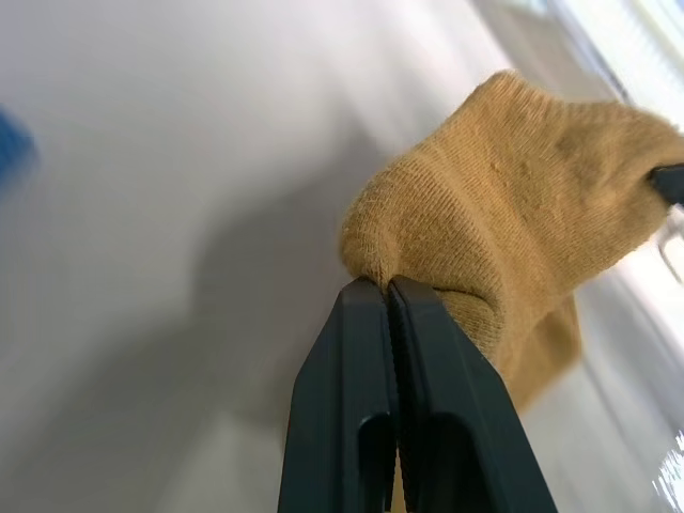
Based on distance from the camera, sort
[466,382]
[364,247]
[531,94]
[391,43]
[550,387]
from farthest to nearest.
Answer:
[391,43]
[550,387]
[531,94]
[364,247]
[466,382]

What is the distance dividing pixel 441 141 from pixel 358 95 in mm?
135

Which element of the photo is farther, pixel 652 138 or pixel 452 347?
pixel 652 138

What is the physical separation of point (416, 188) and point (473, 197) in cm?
3.1

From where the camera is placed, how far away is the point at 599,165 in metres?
0.147

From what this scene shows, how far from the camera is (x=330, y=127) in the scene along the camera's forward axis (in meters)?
0.216

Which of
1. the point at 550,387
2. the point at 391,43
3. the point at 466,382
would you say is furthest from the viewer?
the point at 391,43

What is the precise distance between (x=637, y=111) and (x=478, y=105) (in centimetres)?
6.6

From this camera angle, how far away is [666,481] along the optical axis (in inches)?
9.27

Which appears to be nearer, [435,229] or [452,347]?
[452,347]

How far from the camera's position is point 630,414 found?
0.247 meters

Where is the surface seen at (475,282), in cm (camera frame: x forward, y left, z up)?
(10.9, -3.4, -0.6)

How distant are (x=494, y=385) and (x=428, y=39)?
1.124 ft

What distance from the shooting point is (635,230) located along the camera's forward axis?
0.157 metres

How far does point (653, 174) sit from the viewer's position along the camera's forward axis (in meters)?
0.155

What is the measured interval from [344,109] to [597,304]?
8.46 inches

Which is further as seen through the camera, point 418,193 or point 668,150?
point 668,150

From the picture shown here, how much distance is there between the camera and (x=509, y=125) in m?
0.141

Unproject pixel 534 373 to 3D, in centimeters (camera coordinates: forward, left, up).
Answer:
(20.3, -9.3, -5.6)

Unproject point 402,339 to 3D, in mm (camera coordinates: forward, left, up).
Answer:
(74, -11, -14)

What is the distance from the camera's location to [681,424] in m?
0.273

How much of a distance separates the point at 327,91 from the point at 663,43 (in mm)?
300

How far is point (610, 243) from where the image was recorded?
0.154m
